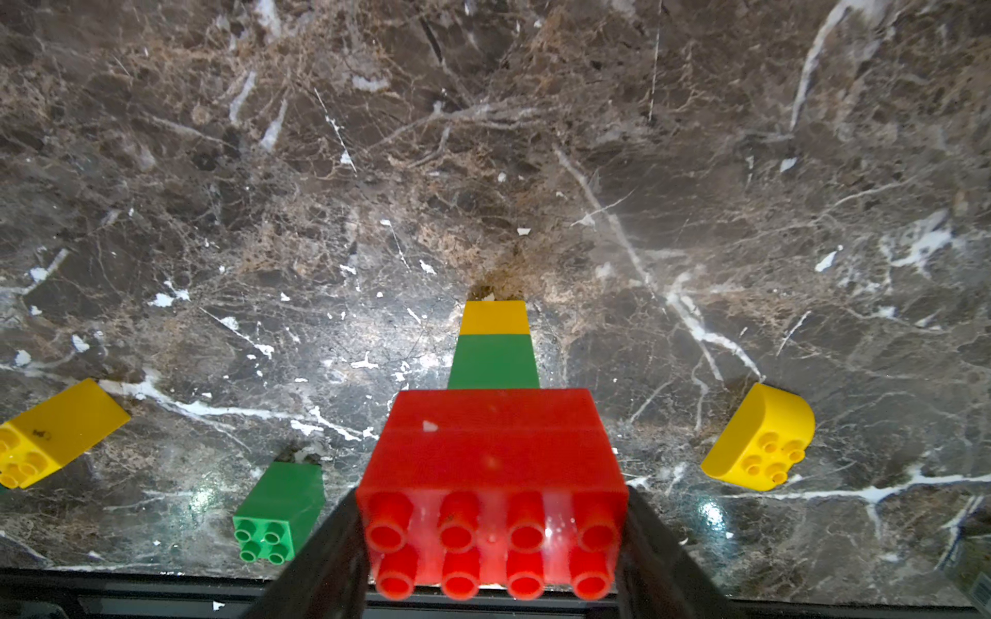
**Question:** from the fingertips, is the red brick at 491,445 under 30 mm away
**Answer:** Yes.

